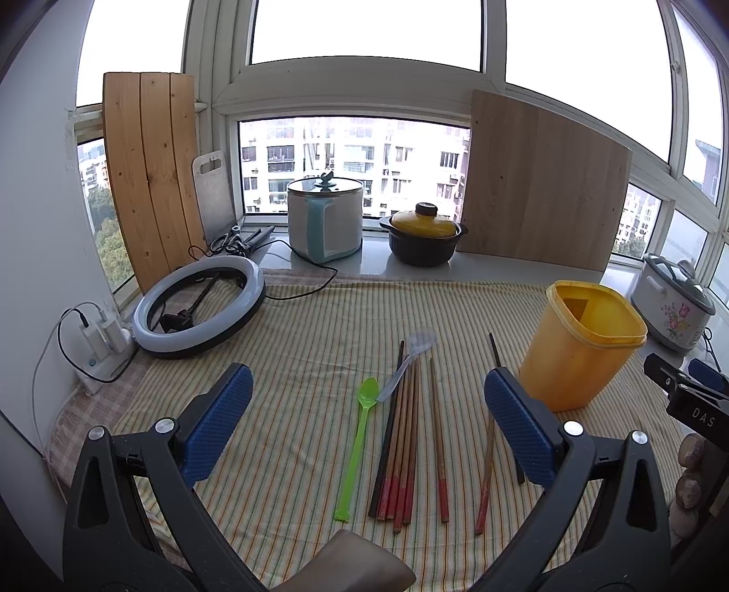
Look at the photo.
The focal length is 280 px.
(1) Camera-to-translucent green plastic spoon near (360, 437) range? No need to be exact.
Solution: 26 centimeters
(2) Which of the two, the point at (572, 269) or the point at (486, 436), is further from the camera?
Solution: The point at (572, 269)
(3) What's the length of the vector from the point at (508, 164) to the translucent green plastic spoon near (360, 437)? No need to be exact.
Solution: 65 centimeters
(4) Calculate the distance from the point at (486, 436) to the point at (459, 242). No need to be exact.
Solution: 51 centimeters
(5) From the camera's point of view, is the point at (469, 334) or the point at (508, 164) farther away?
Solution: The point at (508, 164)
